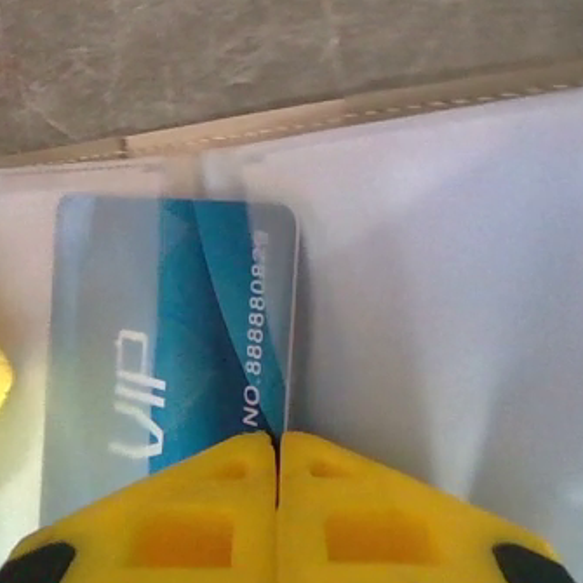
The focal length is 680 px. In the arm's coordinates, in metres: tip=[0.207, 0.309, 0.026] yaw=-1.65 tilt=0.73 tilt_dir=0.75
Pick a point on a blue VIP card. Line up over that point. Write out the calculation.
Blue VIP card: pixel (173, 305)
Spot straight below the gripper: (314, 453)
Gap right in the picture ≈ -0.024 m
Gap up in the picture ≈ 0.021 m
Picture right, in the arm's axes = (cos(yaw), sin(yaw)) = (cos(-1.65), sin(-1.65)) = (-0.079, -0.997)
Picture up, in the arm's axes = (-sin(yaw), cos(yaw)) = (0.997, -0.079)
Move = gap right * picture right + gap up * picture up = -0.024 * (-0.079, -0.997) + 0.021 * (0.997, -0.079) = (0.023, 0.022) m
Target = tip + move = (0.207, 0.309) + (0.023, 0.022) = (0.230, 0.331) m
Length of the move = sqrt(0.023^2 + 0.022^2) = 0.032 m
Lined up to begin with (within 0.02 m)? 0.032 >= 0.02, so no
